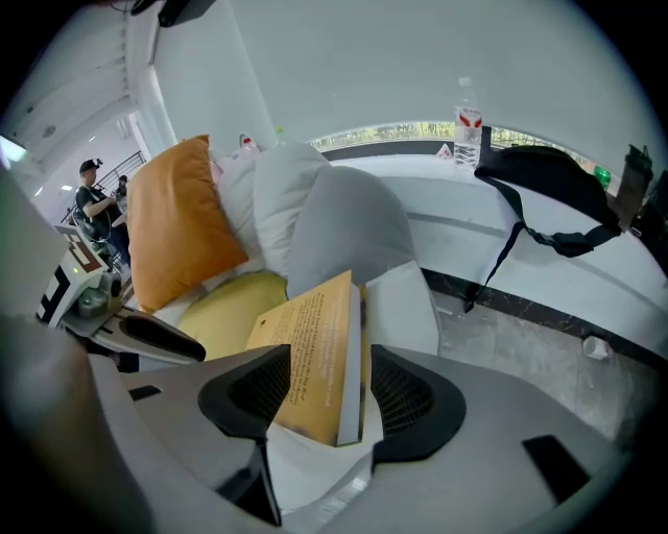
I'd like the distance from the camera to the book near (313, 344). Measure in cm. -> Estimated at 12.5 cm.
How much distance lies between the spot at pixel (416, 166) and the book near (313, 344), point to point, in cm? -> approx 48.1 cm
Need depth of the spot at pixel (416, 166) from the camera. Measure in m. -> Somewhere near 0.360 m.
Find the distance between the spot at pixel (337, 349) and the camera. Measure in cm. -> Close to 11.2 cm.
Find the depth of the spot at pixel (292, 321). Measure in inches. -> The camera is 6.1 in from the spot at pixel (292, 321).
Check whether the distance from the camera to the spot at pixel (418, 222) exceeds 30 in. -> No
